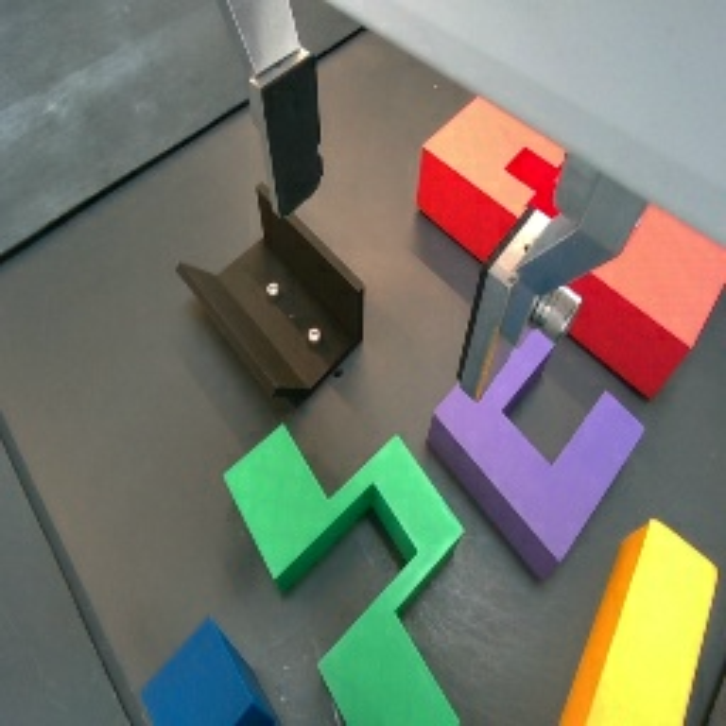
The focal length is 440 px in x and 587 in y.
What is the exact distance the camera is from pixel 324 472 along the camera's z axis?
0.306 m

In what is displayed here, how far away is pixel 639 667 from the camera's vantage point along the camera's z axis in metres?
0.221

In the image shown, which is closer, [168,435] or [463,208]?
[168,435]

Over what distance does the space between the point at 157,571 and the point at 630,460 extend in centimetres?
32.5

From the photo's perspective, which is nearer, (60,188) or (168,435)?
(168,435)

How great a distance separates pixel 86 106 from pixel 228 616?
37.6cm

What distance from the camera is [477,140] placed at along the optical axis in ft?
1.251

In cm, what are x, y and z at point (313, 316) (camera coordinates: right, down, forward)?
(-3.3, -2.8, 35.7)

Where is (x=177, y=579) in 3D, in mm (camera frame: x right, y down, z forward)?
(-111, 102, 274)

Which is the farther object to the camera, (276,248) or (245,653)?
(276,248)

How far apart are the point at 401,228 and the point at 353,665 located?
0.283m

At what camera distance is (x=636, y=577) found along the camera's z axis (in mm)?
241

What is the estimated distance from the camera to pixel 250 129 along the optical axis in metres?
0.476

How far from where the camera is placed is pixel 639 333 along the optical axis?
30.8 centimetres

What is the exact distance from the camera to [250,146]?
0.463 meters

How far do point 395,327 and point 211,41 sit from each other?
32.1 centimetres

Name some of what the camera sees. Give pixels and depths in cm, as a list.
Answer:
- dark fixture [279, 299]: 36.4 cm

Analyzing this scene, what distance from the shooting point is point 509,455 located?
279mm
